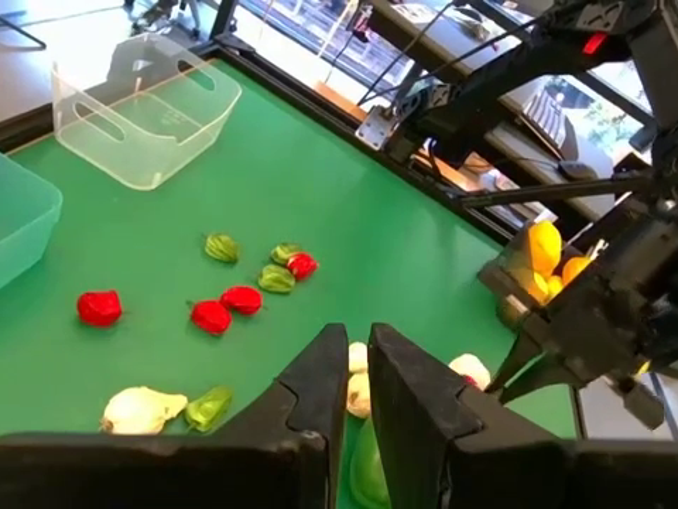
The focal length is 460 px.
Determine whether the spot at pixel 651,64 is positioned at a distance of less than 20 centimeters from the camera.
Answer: no
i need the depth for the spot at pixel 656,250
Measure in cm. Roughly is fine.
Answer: 36 centimeters
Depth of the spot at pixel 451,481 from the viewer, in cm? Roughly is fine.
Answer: 6 centimeters
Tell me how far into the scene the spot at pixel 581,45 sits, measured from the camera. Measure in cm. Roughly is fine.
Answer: 51 centimeters
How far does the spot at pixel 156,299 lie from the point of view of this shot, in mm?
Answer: 412 millimeters
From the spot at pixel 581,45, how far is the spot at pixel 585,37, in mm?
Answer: 12 millimeters
